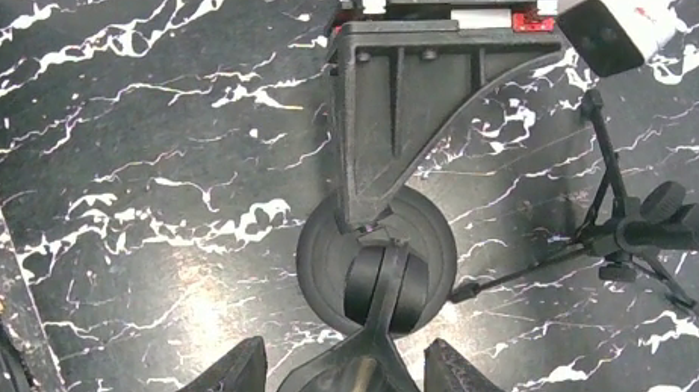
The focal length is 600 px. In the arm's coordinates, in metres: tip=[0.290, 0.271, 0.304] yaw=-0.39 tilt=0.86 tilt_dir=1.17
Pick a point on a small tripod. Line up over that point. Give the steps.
Small tripod: at (655, 223)
Where the gripper would land: (342, 352)
Gap right in the picture ≈ 0.151 m
Gap up in the picture ≈ 0.043 m
Picture right, in the arm's axes = (cos(yaw), sin(yaw)) = (cos(-0.39), sin(-0.39)) = (0.925, -0.380)
Picture up, in the arm's axes = (-sin(yaw), cos(yaw)) = (0.380, 0.925)
Move = gap right × picture right + gap up × picture up = 0.151 × (0.925, -0.380) + 0.043 × (0.380, 0.925) = (0.156, -0.018) m
New position = tip + move = (0.290, 0.271) + (0.156, -0.018) = (0.446, 0.253) m
Distance to move = √(0.156² + (-0.018)²) = 0.157 m
Lined up already (within 0.02 m)? 0.157 ≥ 0.02, so no
